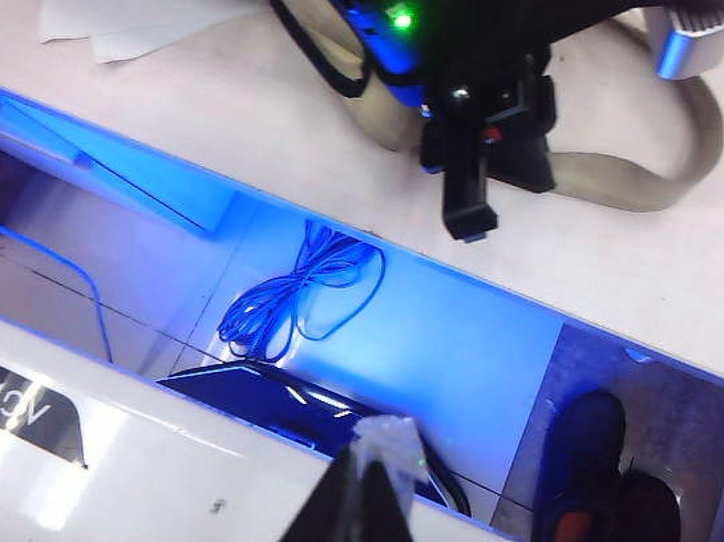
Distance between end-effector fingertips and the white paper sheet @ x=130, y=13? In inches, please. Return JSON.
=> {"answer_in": 15.1}
